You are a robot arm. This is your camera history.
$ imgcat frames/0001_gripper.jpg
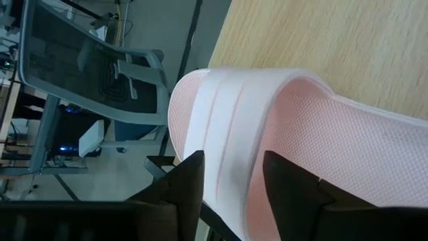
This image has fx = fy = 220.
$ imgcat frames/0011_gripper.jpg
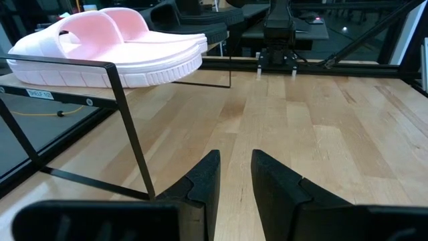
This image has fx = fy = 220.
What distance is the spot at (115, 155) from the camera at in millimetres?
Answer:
370 millimeters or so.
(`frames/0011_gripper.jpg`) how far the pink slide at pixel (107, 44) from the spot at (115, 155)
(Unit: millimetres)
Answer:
The distance is about 184 millimeters.
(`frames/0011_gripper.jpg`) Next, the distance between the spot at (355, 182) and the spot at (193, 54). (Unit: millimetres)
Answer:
Roughly 275 millimeters.
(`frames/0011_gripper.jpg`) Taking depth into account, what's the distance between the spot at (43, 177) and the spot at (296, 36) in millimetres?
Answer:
Roughly 925 millimeters.
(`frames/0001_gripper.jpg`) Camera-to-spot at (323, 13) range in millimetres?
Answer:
Roughly 155 millimeters.
